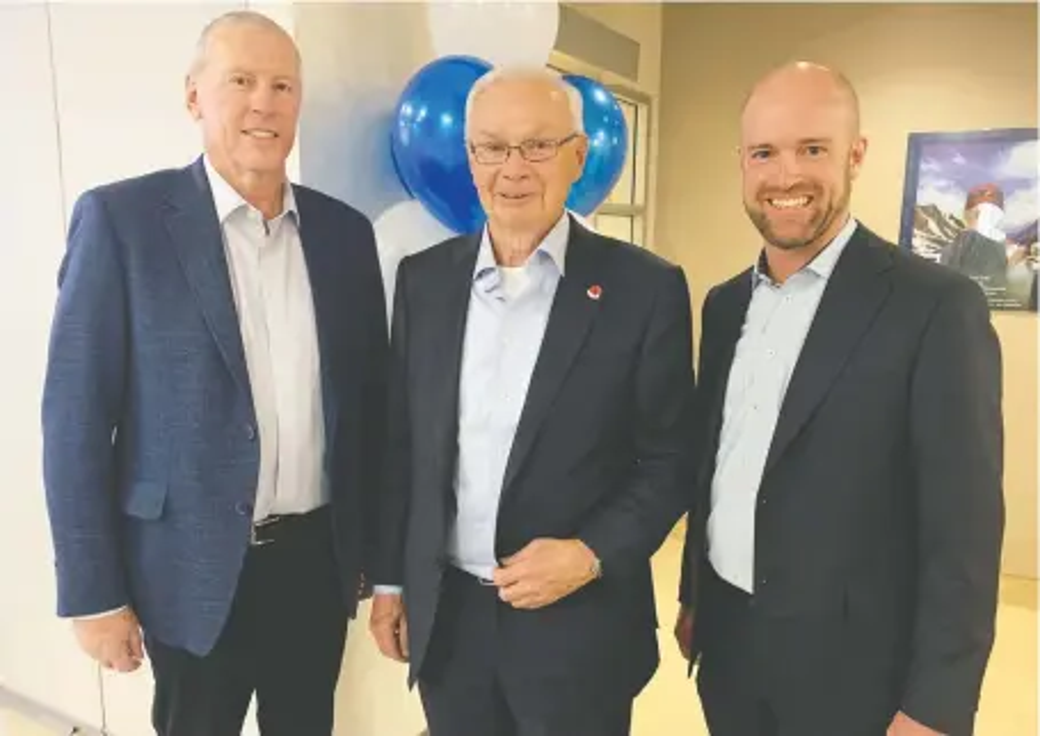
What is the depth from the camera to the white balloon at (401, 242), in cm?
222.9
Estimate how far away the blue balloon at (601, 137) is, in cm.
224.2
